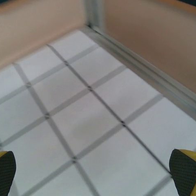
Point (170,30) or point (43,53), which one's closer?
(A) point (170,30)
(B) point (43,53)
(A) point (170,30)

Camera-to-metal rail at (154,78) range?
(A) 7.2 centimetres
(B) 15.4 centimetres
(C) 3.3 centimetres
(D) 33.0 centimetres
(D) 33.0 centimetres

How far apart, point to point, are the metal rail at (154,78) and point (151,133)?
(A) 21.5 centimetres
(B) 12.1 centimetres
(C) 38.4 centimetres
(D) 6.8 centimetres
(B) 12.1 centimetres

Which is nearer to the camera, would you say: point (105,116) or point (119,53)?
(A) point (105,116)
(B) point (119,53)
(A) point (105,116)

What depth does the camera see point (113,174) at?
(A) 13.8 centimetres
(B) 23.5 centimetres
(B) 23.5 centimetres

